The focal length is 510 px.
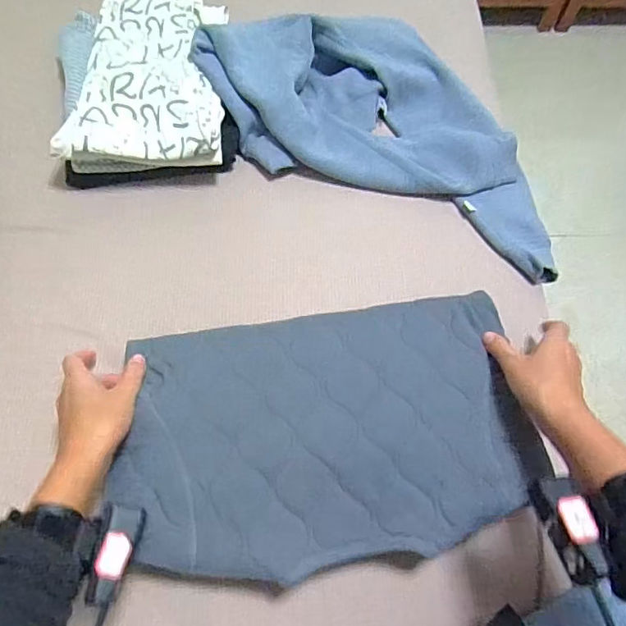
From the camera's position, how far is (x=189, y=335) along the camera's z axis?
21.01 inches

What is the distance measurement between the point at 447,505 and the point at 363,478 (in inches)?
3.13

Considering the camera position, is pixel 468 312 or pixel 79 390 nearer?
pixel 79 390

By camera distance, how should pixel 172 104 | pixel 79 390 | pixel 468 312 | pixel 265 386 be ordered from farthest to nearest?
pixel 172 104 → pixel 468 312 → pixel 265 386 → pixel 79 390

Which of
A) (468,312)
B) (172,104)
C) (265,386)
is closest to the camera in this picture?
(265,386)

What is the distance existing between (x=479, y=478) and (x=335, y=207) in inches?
14.61

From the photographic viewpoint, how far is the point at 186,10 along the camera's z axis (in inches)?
25.79

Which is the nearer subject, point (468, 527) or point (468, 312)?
point (468, 527)

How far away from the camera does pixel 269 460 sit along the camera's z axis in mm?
464

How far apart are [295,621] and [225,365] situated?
24.6cm

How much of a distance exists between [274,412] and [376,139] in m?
0.39

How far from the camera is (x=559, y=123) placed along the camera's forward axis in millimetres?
1763

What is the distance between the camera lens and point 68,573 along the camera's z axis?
0.36 m

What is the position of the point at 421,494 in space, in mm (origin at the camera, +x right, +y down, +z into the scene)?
(100, 167, 468)

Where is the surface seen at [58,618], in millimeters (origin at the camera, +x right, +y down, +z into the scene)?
(-177, 212, 352)

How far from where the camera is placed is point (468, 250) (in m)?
0.63

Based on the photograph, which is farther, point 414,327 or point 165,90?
point 165,90

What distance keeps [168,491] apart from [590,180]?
175.0 cm

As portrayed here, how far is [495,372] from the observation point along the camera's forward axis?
520 mm

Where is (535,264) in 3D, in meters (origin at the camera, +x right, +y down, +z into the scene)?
(0.265, -0.058, 0.606)

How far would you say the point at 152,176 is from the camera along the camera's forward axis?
65.4cm

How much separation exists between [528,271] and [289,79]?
1.252ft

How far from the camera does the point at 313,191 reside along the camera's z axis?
66.0 cm
